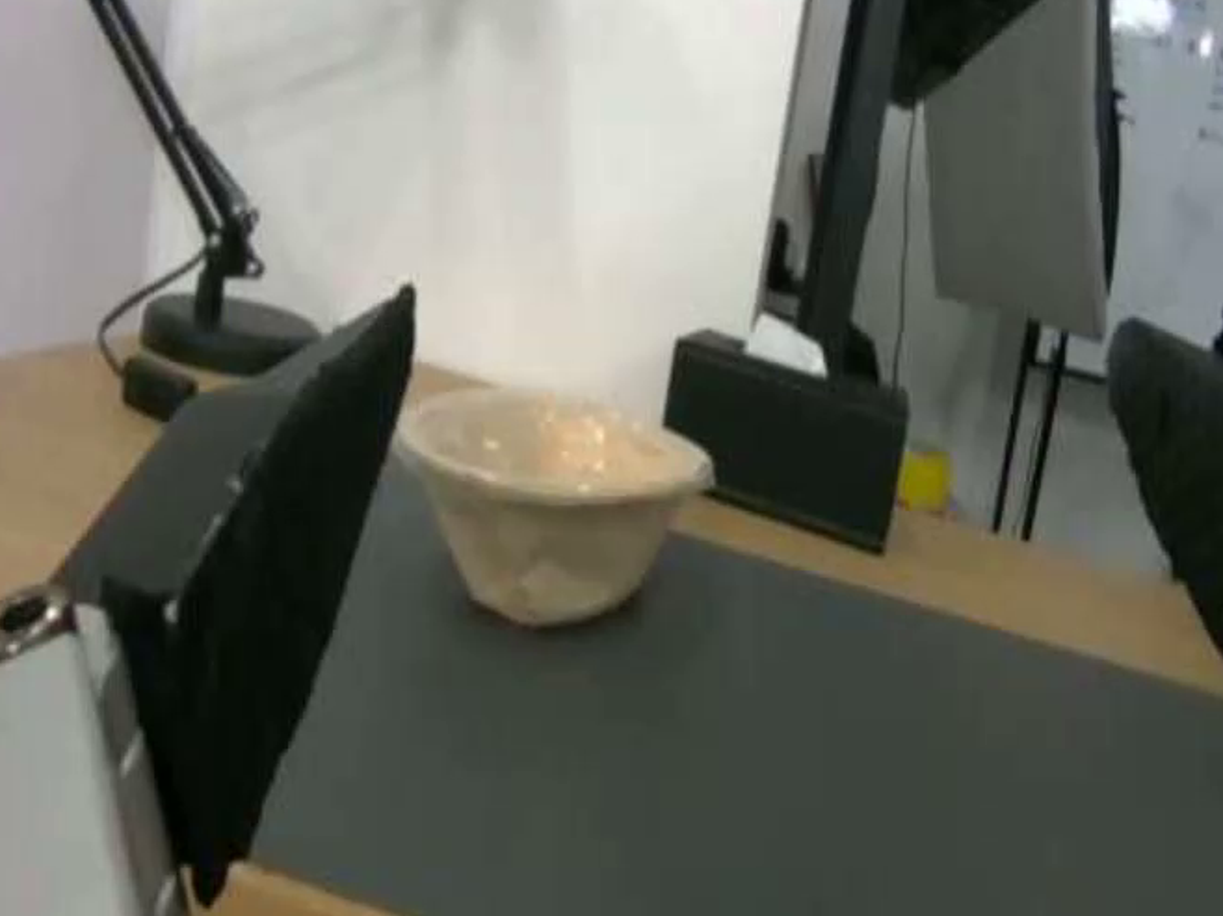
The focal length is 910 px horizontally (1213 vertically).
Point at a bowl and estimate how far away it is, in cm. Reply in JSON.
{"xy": [551, 495], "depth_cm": 42.7}
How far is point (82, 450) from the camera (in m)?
0.548
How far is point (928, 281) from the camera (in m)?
3.036
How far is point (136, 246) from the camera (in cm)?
100.0
